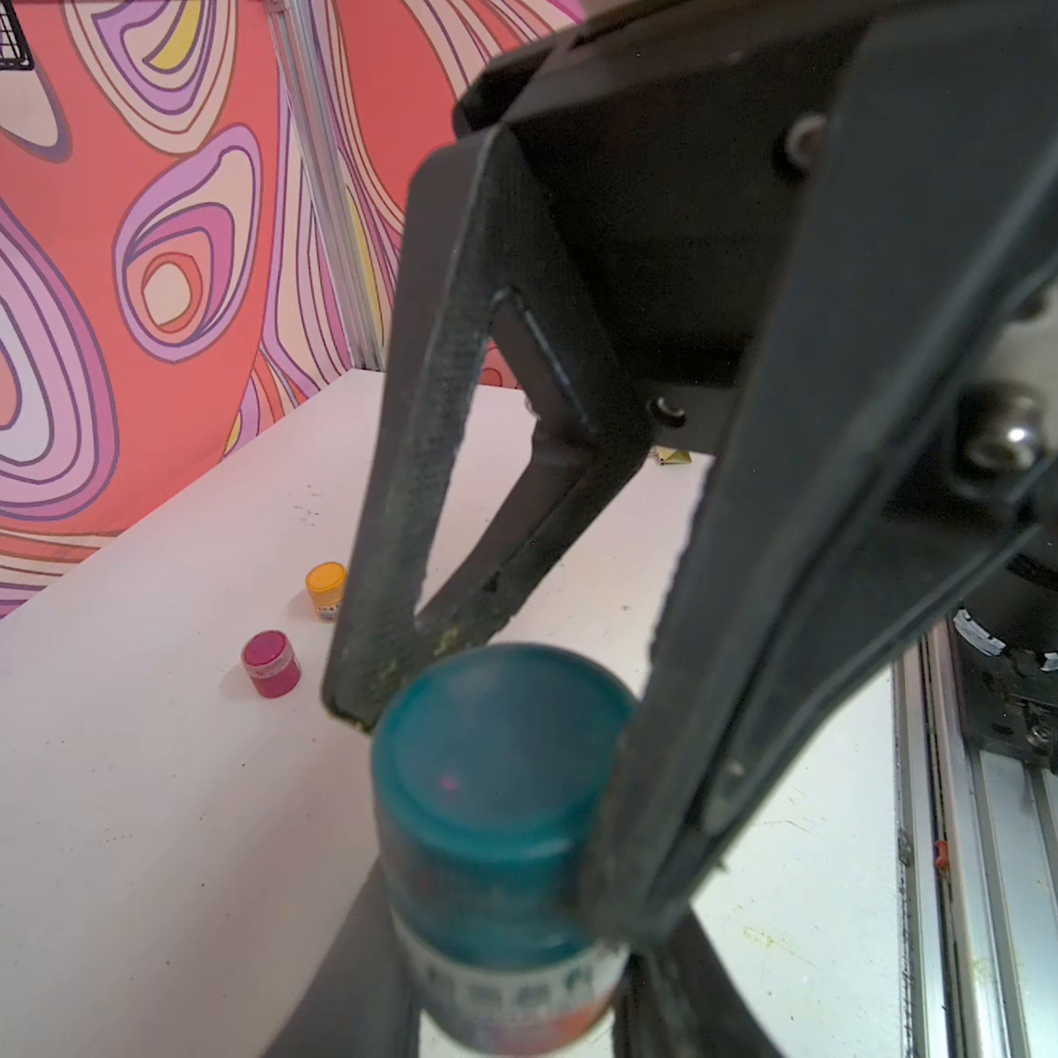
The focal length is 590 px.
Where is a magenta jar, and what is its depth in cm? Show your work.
Location: (271, 665)
Endpoints: (256, 634), (286, 693)
Size in pixels = sqrt((286 - 256)**2 + (693 - 634)**2) = 66 px
Actual size ~ 4.5 cm
Depth = focal length * actual size / size in pixels = 590 * 4.5 / 66 = 40.2 cm
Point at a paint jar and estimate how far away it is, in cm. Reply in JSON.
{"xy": [507, 917], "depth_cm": 6.0}
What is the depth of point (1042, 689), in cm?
35.8
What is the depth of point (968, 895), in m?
0.30
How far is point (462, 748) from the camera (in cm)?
6.8
